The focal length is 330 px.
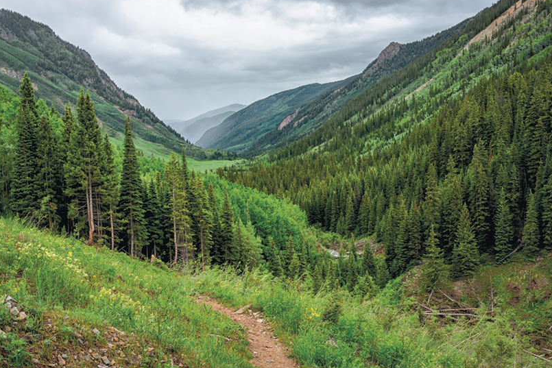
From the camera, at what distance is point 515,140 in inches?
2896

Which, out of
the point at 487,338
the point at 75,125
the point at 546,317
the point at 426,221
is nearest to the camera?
the point at 487,338

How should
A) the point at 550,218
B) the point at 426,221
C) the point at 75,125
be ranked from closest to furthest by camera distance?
1. the point at 75,125
2. the point at 550,218
3. the point at 426,221

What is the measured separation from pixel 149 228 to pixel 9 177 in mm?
16912

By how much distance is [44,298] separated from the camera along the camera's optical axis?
736cm

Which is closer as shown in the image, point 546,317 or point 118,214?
point 118,214

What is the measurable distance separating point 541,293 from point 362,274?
83.4 ft

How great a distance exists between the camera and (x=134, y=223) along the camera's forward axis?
39.2m

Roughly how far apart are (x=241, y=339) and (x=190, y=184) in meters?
37.4

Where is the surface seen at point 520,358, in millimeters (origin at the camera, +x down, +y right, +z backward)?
(5931, 8318, -11616)

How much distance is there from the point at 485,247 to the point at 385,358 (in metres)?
63.2

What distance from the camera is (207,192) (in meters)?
54.6

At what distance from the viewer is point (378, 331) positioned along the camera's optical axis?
1152cm

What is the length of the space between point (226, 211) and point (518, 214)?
2053 inches

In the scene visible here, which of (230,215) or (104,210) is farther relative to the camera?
(230,215)

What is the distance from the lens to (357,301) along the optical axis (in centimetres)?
1582

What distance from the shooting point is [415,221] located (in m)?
68.5

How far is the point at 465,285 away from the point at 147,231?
50748mm

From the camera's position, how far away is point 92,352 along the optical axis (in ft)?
19.9

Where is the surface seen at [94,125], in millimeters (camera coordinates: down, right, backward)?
(-6077, -18921, -32966)

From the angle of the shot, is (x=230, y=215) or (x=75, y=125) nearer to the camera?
(x=75, y=125)

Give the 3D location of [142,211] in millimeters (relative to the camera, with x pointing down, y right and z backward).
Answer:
(3382, -16537, -39680)

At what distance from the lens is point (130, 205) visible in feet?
124
